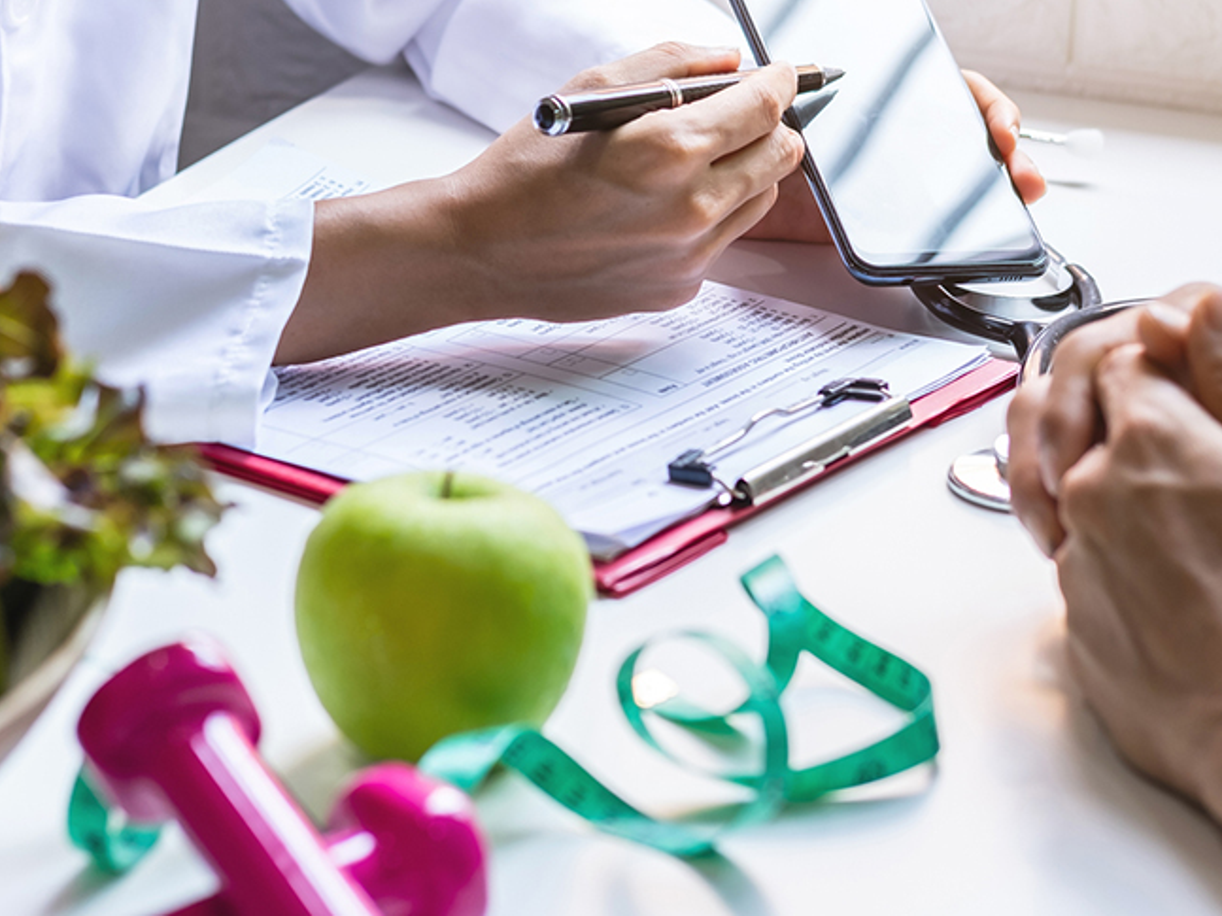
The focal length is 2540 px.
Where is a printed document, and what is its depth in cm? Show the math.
Pixel: (582, 391)
Opposite edges: (284, 384), (977, 363)
Apparent span = √((977 − 284)² + (384 − 363)²) = 693 px
Physical span ≈ 24.4 cm
Depth = focal length × physical span ÷ apparent span = 2540 × 24.4 ÷ 693 = 89.4 cm
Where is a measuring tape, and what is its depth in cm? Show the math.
Pixel: (682, 714)
Opposite edges: (76, 845), (926, 688)
Apparent span = √((926 − 76)² + (845 − 688)²) = 864 px
Physical span ≈ 23.1 cm
Depth = focal length × physical span ÷ apparent span = 2540 × 23.1 ÷ 864 = 67.9 cm
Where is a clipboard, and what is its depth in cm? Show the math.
Pixel: (686, 531)
Opposite edges: (218, 471), (1013, 382)
Apparent span = √((1013 − 218)² + (471 − 382)²) = 800 px
Physical span ≈ 25.8 cm
Depth = focal length × physical span ÷ apparent span = 2540 × 25.8 ÷ 800 = 81.9 cm
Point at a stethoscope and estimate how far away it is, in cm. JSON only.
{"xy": [1056, 320], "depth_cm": 89.3}
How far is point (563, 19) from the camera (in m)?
1.161
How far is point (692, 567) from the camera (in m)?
0.789
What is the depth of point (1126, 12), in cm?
129.4
